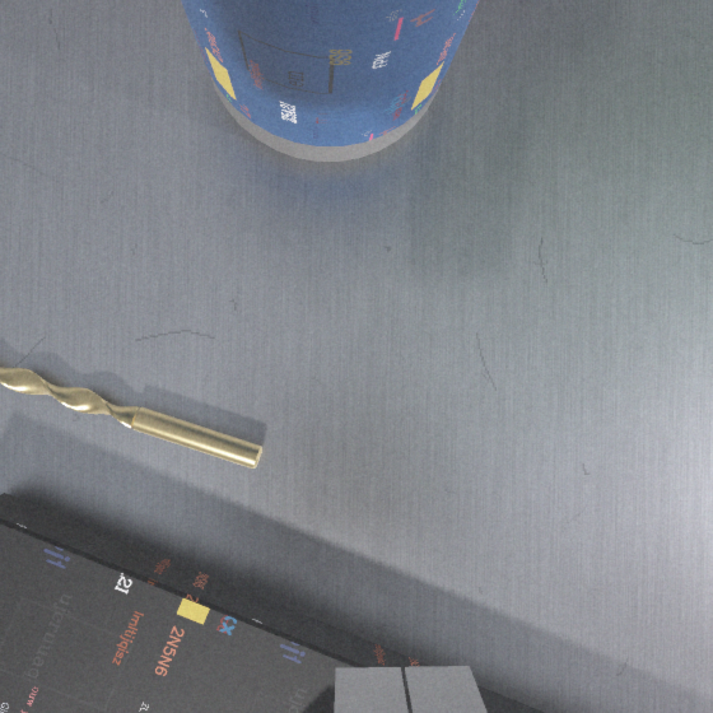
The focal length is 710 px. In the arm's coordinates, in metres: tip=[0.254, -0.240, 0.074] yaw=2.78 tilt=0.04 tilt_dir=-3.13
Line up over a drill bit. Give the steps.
Drill bit: at (138, 418)
Going straight down, the gripper lands at: (372, 578)
Offset right in the picture ≈ -0.064 m
Offset up in the picture ≈ 0.047 m
Picture right, in the arm's axes = (cos(yaw), sin(yaw)) = (cos(2.78), sin(2.78)) = (-0.935, 0.354)
Picture up, in the arm's axes = (-sin(yaw), cos(yaw)) = (-0.354, -0.935)
Move = offset right × picture right + offset up × picture up = -0.064 × (-0.935, 0.354) + 0.047 × (-0.354, -0.935) = (0.043, -0.067) m
Target = tip + move = (0.254, -0.240) + (0.043, -0.067) = (0.297, -0.307) m
Distance to move = √(0.043² + (-0.067)²) = 0.080 m
Lined up already (within 0.02 m)? 0.080 ≥ 0.02, so no
